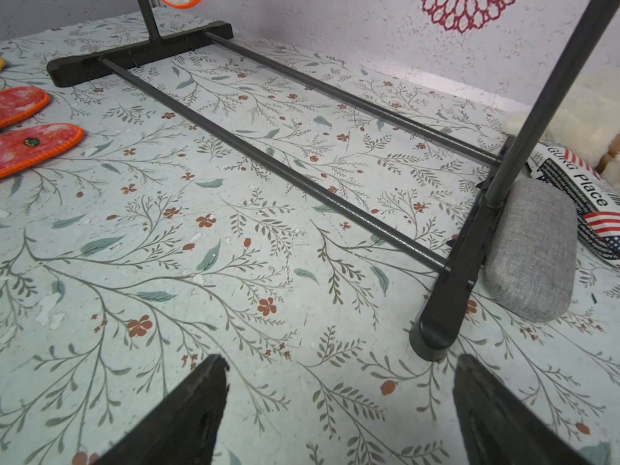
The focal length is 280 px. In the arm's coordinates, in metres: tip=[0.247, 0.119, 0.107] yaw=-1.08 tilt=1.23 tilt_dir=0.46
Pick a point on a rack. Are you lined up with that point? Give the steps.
Rack: pixel (452, 298)
Where the gripper would land if lowered straight down: (328, 428)
Gap right in the picture ~ 0.089 m
Gap up in the picture ~ 0.073 m
Picture right, in the arm's axes = (cos(yaw), sin(yaw)) = (cos(-1.08), sin(-1.08)) = (0.471, -0.882)
Picture up, in the arm's axes = (-sin(yaw), cos(yaw)) = (0.882, 0.471)
Move = gap right * picture right + gap up * picture up = 0.089 * (0.471, -0.882) + 0.073 * (0.882, 0.471) = (0.106, -0.044) m
Goal = tip + move = (0.247, 0.119) + (0.106, -0.044) = (0.353, 0.075) m
Distance to move = sqrt(0.106**2 + (-0.044)**2) = 0.115 m
Lined up (within 0.02 m)? 0.115 >= 0.02, so no
